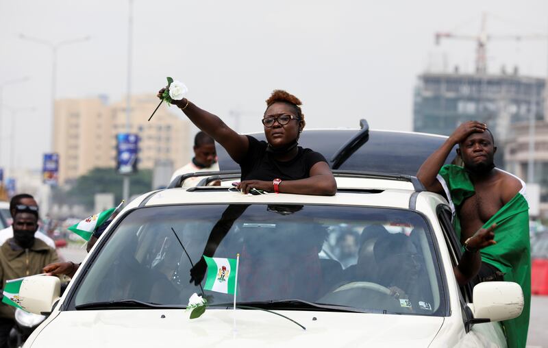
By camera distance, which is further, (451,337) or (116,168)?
(116,168)

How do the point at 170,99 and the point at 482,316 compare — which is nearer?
the point at 482,316

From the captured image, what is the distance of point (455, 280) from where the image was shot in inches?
316

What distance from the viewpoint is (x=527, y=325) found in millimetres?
10224

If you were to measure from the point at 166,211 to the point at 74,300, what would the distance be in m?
0.98

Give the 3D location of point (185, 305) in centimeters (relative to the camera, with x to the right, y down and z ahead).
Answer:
(-38, 57, 789)

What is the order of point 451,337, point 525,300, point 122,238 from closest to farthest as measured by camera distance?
point 451,337 → point 122,238 → point 525,300

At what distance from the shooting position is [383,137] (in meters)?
14.0

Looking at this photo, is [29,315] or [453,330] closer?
[453,330]

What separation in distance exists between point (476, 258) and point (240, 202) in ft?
3.78

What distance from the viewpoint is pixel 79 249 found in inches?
2869

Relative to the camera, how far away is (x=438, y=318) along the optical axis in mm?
7593

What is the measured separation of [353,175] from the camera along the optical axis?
1085 centimetres

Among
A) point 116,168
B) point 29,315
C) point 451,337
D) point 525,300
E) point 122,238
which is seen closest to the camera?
point 451,337

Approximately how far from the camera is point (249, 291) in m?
7.95

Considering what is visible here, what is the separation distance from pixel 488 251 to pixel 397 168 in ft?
8.36

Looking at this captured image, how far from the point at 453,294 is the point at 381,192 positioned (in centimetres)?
152

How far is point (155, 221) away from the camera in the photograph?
349 inches

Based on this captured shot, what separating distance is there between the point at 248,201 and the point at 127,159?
54527mm

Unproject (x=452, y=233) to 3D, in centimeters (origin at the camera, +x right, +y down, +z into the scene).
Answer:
(94, 32, 960)

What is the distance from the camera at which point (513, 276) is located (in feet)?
35.5

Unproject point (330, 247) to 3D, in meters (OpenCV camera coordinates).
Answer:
(0.29, 0.38, 9.35)

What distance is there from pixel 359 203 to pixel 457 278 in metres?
0.58
